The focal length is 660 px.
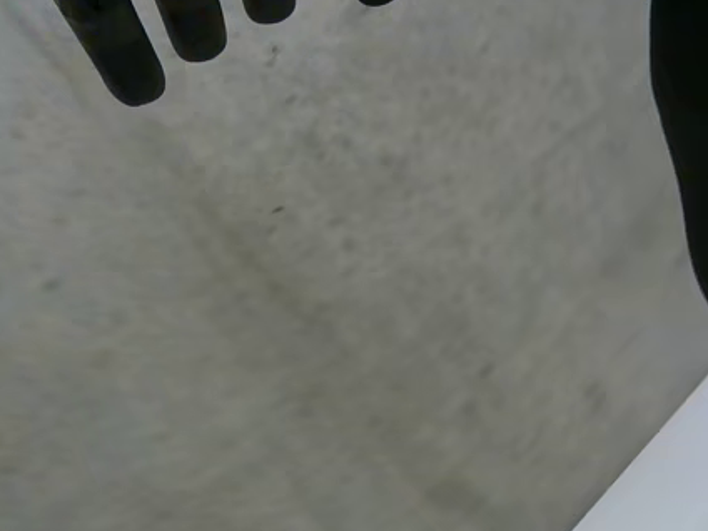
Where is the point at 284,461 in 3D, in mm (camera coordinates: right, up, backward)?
(-62, -178, -602)

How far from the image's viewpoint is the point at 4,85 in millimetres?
652

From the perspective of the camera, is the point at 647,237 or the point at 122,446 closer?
the point at 122,446

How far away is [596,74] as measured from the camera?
0.784 m

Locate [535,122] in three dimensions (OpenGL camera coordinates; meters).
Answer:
(0.211, 0.167, -0.749)

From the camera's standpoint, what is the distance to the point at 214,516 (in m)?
0.580

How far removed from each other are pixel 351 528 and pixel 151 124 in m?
0.435

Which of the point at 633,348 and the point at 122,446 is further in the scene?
the point at 633,348

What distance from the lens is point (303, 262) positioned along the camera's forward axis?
0.655 meters

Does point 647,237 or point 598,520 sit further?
point 647,237

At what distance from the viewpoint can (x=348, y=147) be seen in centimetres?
69.9

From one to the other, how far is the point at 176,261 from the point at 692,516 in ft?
1.615

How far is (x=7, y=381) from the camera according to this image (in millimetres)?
582

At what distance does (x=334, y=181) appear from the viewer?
2.250ft

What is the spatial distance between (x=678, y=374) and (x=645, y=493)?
0.172 meters

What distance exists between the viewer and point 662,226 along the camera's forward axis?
741mm

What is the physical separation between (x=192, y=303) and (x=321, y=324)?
123 millimetres

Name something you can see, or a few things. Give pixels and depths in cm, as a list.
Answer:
- grey wall (274, 346): 62.9 cm
